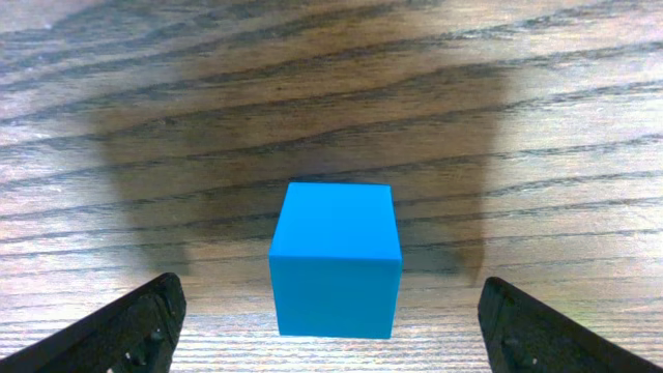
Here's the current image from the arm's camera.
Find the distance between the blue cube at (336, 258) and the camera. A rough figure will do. About 63 mm.
